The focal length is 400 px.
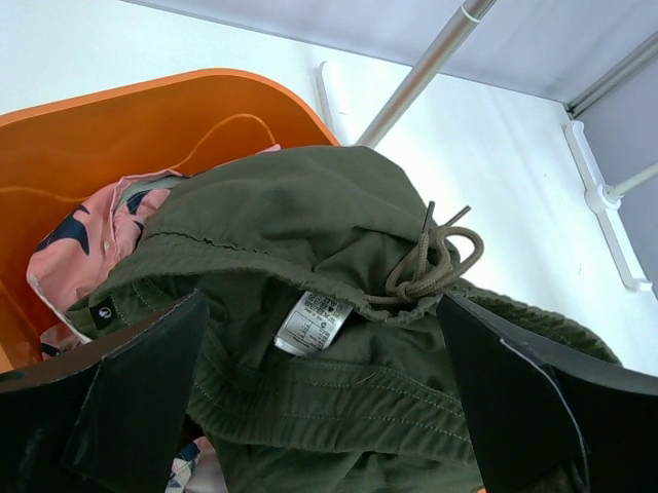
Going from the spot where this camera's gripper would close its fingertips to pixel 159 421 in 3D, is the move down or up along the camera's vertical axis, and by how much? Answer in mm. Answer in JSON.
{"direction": "down", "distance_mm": 27}

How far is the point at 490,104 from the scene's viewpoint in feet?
2.568

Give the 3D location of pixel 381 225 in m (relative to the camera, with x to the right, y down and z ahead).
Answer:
(0.032, -0.015, 0.249)

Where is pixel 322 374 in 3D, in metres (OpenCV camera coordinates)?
(-0.005, 0.073, 0.235)

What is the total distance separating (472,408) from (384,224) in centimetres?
14.5

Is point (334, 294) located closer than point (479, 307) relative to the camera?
No

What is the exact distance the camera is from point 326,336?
9.60 inches

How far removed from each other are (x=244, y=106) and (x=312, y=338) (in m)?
0.231

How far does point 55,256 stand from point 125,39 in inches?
14.78

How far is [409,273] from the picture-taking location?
232 millimetres

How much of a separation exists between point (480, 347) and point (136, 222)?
284 mm

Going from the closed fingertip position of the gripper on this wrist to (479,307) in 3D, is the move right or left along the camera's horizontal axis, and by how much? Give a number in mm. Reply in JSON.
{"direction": "right", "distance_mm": 49}

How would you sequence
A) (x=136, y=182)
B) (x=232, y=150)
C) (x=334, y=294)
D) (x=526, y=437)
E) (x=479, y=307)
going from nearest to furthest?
(x=526, y=437) < (x=479, y=307) < (x=334, y=294) < (x=136, y=182) < (x=232, y=150)

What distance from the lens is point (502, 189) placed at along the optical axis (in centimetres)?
68.1

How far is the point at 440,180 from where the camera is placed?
63.1 cm

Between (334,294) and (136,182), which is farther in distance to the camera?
(136,182)

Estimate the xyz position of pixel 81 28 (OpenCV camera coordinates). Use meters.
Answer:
(-0.317, -0.283, 0.504)

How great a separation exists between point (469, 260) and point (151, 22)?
0.566m

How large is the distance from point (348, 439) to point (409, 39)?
2.336 ft

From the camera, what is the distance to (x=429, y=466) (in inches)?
9.39

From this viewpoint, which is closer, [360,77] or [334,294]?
[334,294]

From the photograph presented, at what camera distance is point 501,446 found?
0.099 m

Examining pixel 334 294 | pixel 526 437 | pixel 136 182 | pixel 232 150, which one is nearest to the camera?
pixel 526 437

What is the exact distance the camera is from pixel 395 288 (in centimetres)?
22.5

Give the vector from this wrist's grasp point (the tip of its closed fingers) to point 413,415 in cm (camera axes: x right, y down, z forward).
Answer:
(4.6, 6.8, 6.0)

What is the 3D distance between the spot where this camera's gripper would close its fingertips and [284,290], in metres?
0.115

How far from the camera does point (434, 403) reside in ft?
0.712
